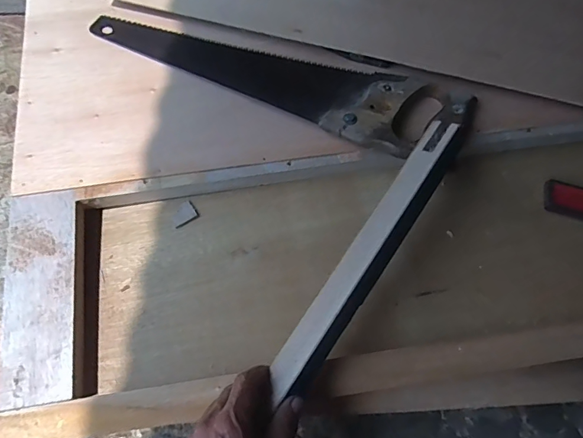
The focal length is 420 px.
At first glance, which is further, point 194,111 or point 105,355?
point 194,111

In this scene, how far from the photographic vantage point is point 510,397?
17.81 inches

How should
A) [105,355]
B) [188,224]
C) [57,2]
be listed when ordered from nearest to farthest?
[105,355], [188,224], [57,2]

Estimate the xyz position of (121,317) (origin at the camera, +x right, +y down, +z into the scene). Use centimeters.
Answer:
(-19.7, 11.5, 48.0)

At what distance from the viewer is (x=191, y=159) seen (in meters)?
0.513

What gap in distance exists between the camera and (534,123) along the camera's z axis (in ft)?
1.738

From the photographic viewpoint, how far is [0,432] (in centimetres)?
41.3

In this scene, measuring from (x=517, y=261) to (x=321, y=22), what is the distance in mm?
395

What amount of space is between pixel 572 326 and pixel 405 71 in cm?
35.8

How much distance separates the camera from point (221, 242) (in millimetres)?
509

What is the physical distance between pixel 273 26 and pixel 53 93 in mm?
304

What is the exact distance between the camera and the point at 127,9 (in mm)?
584

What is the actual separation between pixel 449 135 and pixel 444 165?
44 millimetres

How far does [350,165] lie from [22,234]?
0.401m

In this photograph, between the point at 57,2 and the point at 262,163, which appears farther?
the point at 57,2

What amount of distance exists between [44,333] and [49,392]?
6.2cm

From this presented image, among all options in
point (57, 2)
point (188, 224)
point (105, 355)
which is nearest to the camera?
point (105, 355)

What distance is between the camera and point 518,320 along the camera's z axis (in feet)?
1.579

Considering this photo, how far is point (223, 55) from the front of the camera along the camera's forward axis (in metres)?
0.563

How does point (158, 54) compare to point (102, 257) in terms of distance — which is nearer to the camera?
point (102, 257)

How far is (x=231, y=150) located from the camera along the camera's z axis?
514mm

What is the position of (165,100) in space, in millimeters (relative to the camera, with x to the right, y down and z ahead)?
(-165, -155, 546)

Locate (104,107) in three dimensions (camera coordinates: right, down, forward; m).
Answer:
(-0.243, -0.145, 0.541)
